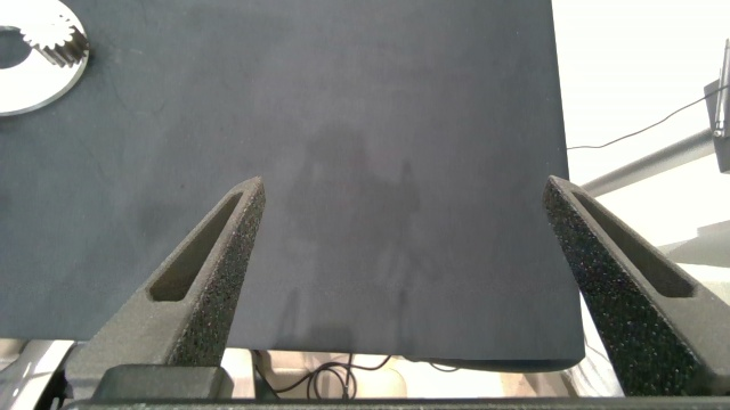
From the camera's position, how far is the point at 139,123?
36.0 cm

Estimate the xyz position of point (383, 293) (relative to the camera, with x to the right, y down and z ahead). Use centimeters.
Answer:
(1.3, 8.3, 35.0)

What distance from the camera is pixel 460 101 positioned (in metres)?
0.416

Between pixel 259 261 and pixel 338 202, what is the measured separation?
0.305 feet

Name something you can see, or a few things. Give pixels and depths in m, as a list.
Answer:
- disc (33, 84): 0.348 m

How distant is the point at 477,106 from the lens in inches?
16.45

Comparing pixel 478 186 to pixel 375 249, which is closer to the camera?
pixel 375 249

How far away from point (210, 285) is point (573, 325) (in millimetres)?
387

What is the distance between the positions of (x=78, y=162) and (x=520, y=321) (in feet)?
1.469

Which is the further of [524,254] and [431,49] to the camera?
[431,49]

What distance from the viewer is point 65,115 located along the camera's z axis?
1.153ft

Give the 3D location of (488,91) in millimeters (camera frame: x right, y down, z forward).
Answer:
(137, -131, 425)

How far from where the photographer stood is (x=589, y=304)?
99mm

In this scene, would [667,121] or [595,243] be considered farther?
[667,121]

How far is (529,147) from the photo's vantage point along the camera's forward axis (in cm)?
41.4

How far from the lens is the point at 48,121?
0.348 metres

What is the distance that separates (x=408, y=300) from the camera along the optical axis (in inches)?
13.86

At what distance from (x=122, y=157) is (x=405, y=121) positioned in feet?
0.924
